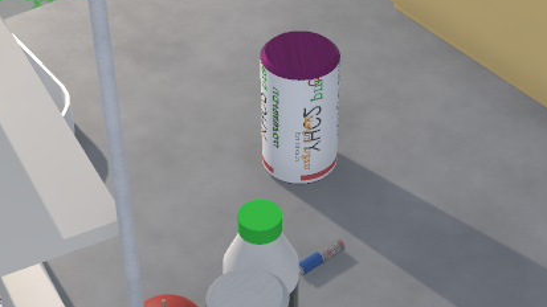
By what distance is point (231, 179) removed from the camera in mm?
1025

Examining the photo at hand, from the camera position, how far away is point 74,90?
1.122 meters

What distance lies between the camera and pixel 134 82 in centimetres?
113.0

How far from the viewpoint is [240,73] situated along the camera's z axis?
114.0 cm

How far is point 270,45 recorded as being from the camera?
3.172 ft

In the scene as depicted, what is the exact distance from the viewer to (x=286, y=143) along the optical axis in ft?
3.234

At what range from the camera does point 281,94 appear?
95.4 cm

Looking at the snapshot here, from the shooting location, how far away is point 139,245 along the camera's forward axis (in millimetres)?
965
